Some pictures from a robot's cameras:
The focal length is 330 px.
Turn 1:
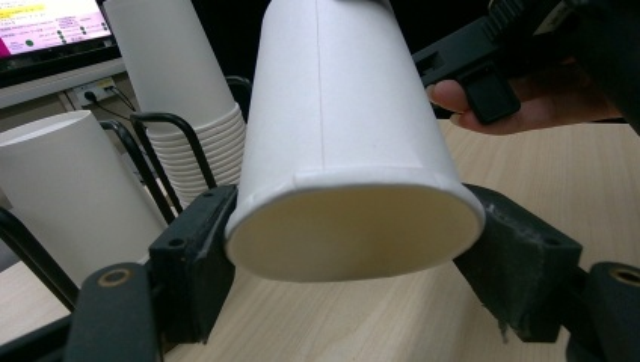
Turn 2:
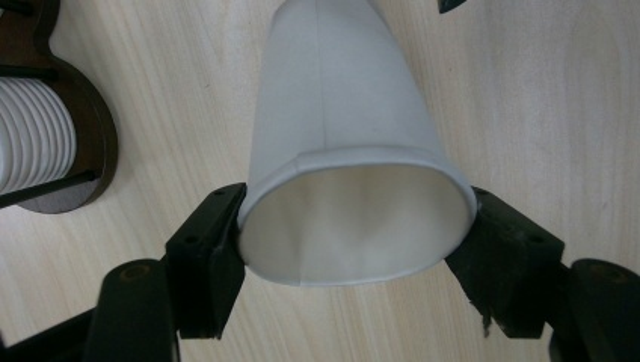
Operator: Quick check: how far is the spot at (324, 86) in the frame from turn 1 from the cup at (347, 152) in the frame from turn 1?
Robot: 1.9 centimeters
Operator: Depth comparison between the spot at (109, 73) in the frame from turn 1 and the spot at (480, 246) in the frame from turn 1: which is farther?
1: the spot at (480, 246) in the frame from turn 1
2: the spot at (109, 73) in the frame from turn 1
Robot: 2
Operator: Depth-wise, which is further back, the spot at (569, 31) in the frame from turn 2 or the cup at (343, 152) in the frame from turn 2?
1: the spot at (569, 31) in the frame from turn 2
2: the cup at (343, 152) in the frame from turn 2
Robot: 1
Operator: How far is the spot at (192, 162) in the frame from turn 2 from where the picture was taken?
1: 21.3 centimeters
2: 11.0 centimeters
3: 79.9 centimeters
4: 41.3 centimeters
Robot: 1
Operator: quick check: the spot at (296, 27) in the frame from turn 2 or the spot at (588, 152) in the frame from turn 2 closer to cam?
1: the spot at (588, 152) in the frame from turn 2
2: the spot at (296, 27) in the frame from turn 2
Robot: 2
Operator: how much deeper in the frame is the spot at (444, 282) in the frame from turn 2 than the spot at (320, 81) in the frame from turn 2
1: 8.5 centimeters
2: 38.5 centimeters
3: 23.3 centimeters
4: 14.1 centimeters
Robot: 4
